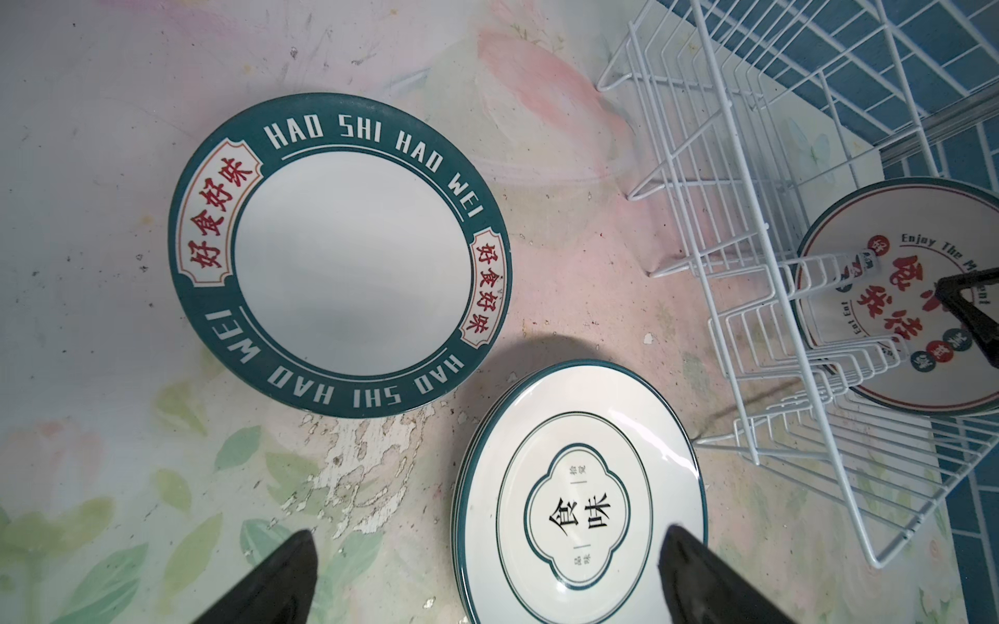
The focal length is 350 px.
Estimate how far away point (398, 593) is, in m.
0.214
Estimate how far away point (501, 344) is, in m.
0.268
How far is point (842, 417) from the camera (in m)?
0.423
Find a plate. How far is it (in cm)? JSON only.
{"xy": [341, 243], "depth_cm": 21.4}
